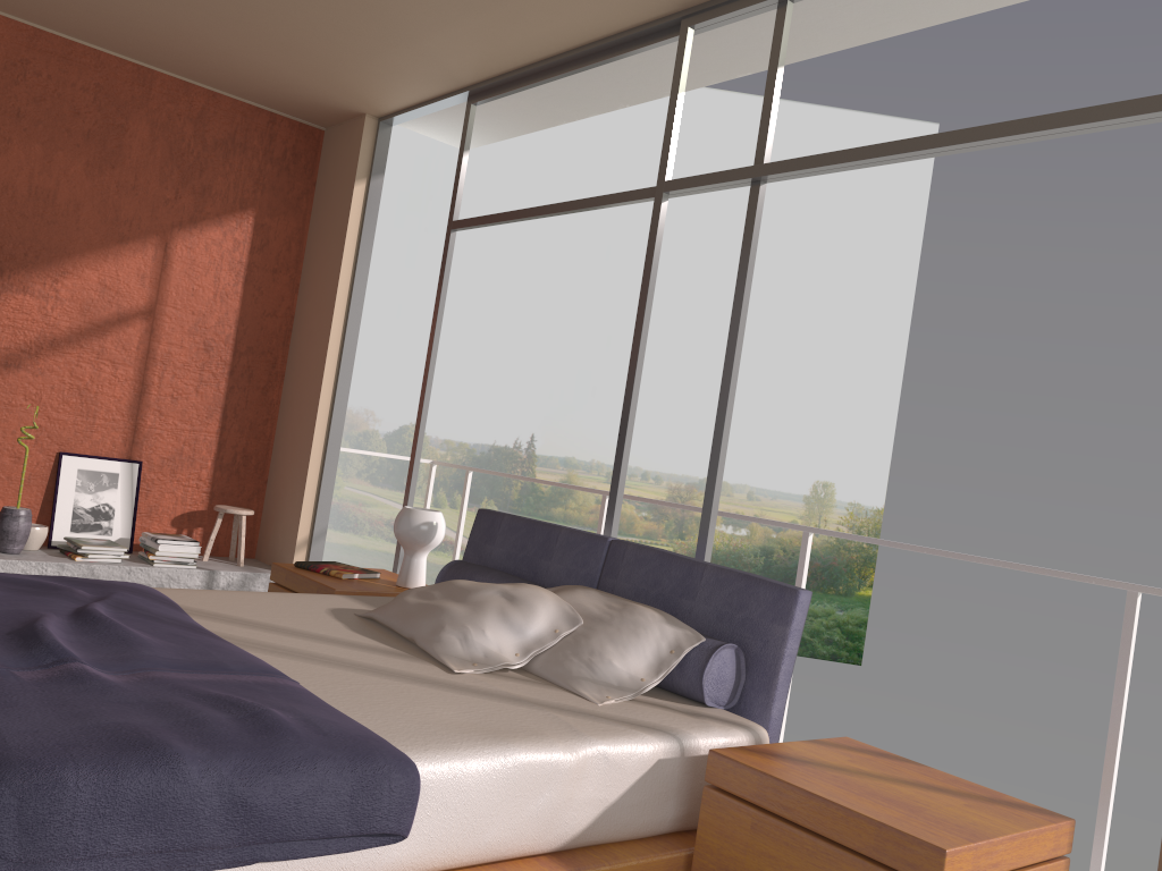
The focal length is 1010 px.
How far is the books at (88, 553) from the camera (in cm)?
565.0
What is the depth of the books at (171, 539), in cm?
588.5
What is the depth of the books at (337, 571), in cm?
443.8
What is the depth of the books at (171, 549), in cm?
587.9
